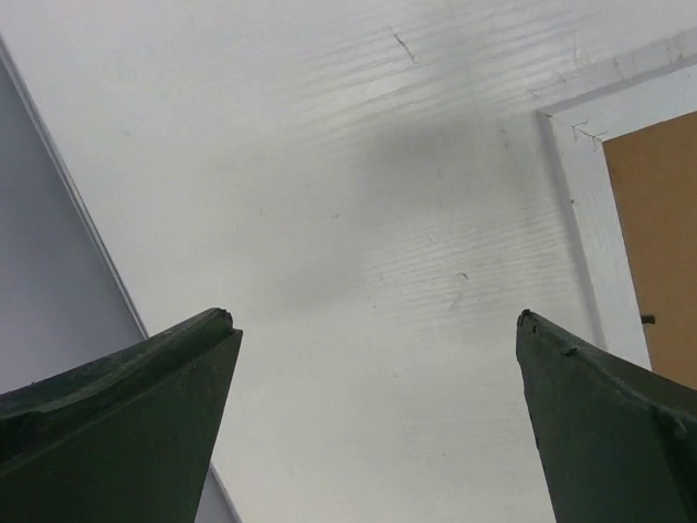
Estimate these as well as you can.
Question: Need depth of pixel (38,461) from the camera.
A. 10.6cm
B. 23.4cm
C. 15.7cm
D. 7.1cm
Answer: D

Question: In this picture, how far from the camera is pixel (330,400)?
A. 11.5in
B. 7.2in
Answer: A

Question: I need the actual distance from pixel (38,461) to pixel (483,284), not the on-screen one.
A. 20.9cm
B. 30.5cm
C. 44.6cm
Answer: A

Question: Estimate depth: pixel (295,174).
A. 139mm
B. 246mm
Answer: B

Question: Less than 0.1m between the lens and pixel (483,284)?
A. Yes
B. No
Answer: B

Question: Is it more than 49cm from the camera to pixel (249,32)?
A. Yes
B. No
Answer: B

